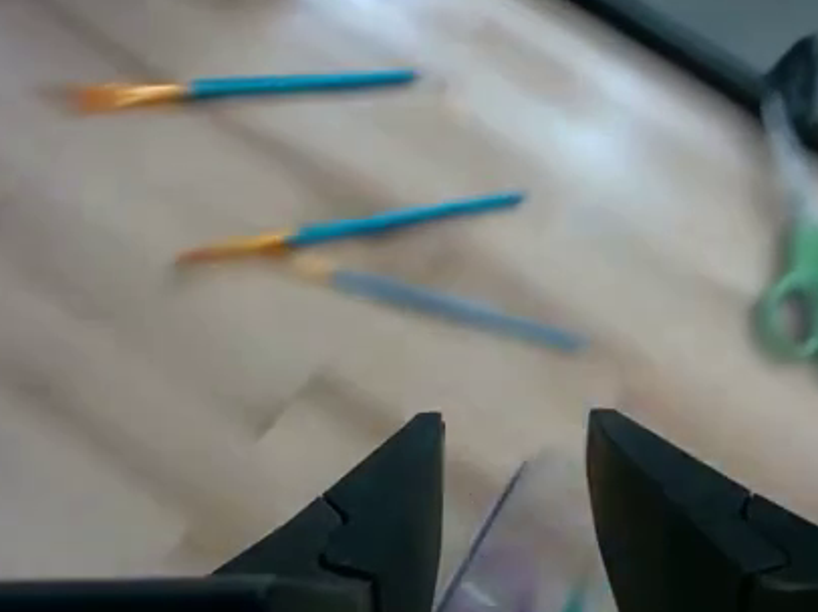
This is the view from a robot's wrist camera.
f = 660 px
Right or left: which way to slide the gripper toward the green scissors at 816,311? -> Pretty sure it's right.
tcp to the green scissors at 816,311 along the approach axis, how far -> 10.4 in forward.
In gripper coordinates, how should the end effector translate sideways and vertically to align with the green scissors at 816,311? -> Go 7.6 in right and 2.5 in down.
